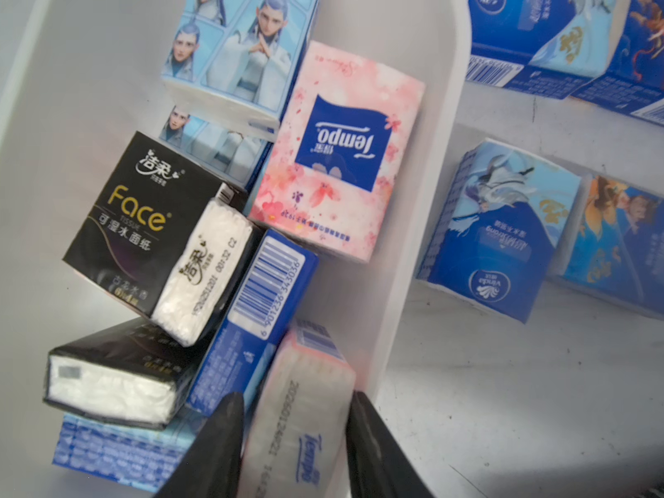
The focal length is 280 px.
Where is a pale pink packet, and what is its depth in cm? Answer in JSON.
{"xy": [325, 191], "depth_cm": 11.2}
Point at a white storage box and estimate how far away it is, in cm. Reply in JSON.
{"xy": [85, 92], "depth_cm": 13.0}
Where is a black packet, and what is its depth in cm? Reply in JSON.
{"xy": [135, 348], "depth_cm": 11.4}
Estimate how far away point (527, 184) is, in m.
0.14
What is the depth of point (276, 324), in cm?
11.0
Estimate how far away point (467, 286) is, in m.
0.14
